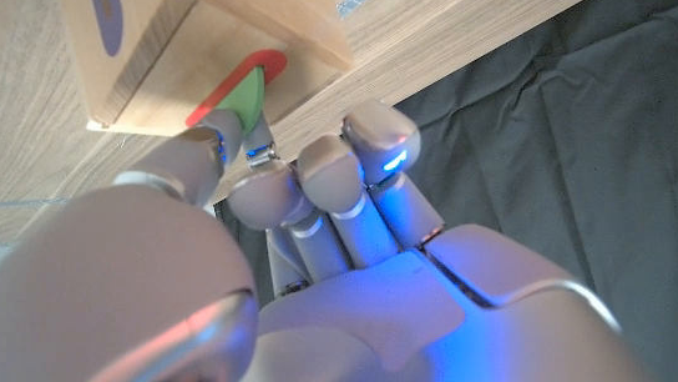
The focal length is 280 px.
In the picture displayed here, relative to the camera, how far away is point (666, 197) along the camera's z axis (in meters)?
0.351

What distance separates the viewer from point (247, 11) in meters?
0.093

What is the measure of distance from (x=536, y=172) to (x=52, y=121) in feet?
1.869

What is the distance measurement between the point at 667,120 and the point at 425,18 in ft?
1.088

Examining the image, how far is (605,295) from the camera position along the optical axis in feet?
1.274

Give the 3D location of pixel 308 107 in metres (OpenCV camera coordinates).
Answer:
(-0.042, -0.103, 0.385)

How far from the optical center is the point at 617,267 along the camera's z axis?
380mm

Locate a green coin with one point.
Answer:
[242, 97]

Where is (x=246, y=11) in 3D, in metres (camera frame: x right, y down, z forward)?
(-0.030, -0.053, 0.093)

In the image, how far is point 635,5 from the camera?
0.343 m

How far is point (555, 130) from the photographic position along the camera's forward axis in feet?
1.293

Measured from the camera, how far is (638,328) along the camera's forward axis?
37.6 cm

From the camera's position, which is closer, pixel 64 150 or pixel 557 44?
pixel 64 150

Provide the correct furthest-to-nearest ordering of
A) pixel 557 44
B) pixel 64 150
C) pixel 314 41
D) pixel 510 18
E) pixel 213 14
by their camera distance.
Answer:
1. pixel 557 44
2. pixel 510 18
3. pixel 64 150
4. pixel 314 41
5. pixel 213 14

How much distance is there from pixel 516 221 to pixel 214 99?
455 mm

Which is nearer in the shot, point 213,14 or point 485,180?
point 213,14

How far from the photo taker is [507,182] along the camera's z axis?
1.406 feet

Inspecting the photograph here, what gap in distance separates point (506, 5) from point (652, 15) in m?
0.196
